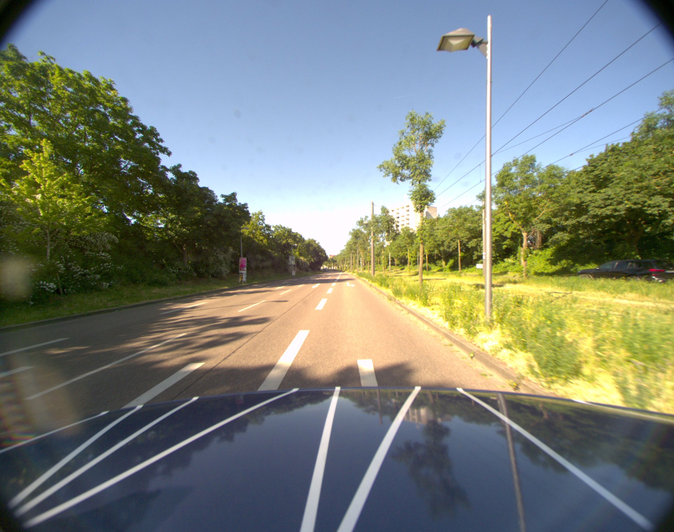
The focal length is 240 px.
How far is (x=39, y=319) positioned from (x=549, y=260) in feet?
145

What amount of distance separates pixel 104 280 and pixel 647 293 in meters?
25.5

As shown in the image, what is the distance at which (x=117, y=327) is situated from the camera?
765 cm

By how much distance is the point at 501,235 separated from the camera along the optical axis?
118 feet

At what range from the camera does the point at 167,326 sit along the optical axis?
7.60 m

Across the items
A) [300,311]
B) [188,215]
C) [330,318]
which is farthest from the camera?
[188,215]

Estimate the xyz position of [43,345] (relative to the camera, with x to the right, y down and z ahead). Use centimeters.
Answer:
(-753, 195, 605)

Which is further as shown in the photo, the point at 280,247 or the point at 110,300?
the point at 280,247

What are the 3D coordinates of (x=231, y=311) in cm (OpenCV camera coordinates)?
(-453, 181, 1000)

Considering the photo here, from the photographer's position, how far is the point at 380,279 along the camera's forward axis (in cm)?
1828

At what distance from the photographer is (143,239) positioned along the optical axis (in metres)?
21.7

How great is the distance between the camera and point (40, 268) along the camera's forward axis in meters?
10.4

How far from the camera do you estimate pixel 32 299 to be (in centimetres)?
977

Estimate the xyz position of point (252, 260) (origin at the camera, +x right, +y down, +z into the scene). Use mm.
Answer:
(-13449, -1205, 36902)

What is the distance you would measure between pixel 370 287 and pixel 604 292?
11.7m

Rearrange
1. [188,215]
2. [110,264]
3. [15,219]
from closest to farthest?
[15,219]
[110,264]
[188,215]

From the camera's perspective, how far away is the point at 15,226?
11.3 metres

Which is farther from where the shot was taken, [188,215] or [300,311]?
[188,215]

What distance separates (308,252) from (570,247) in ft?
191

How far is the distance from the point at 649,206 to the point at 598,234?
657 cm

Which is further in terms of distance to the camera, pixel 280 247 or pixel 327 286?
pixel 280 247

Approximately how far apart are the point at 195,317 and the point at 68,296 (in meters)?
8.53

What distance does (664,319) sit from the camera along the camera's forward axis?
5.87 meters
